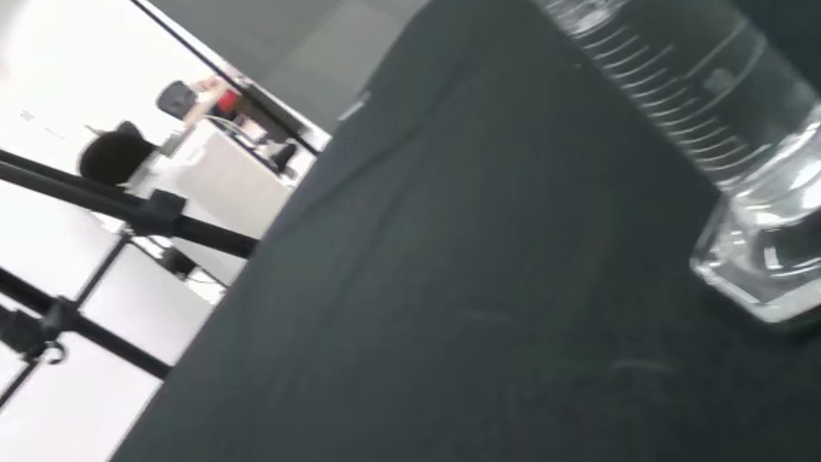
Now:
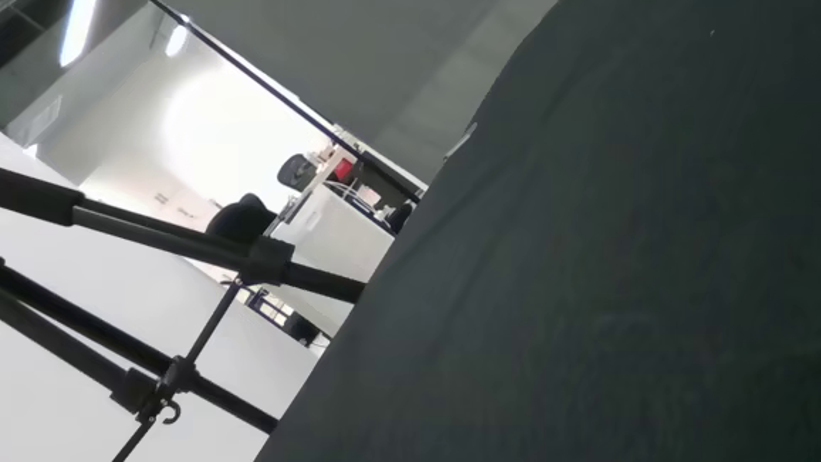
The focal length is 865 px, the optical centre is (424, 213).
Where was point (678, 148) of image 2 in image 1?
[540, 172]
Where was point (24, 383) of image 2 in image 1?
out of view
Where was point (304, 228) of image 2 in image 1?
[186, 163]
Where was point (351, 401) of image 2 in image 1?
[245, 359]
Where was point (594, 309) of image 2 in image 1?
[463, 306]
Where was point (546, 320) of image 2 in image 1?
[424, 310]
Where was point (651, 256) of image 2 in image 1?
[511, 268]
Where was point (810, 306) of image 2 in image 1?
[615, 333]
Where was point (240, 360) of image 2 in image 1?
[114, 293]
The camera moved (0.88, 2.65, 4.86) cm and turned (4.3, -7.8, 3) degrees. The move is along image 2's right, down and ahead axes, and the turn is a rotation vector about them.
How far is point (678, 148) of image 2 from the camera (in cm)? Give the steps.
Match in image 1: (540, 172)
Lens distortion: small
Corrected for the turn = (540, 172) rotated by (-4.3, 7.8, -3) degrees = (662, 227)
Disparity in y = 227 - 148 = 79 px
Pixels from centre = 227 - 213 = 14 px
Depth = (focal length · move down - pixels from centre · move ahead) / disparity = (865 · 2.65 - 14 · 4.86) / 79 = (2292.25 - 68.04) / 79 = 2224.21 / 79 = 28.2 cm
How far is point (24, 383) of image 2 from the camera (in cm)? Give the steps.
Match in image 1: out of view, so can't triangulate
Depth by eye ≈ 175.3 cm
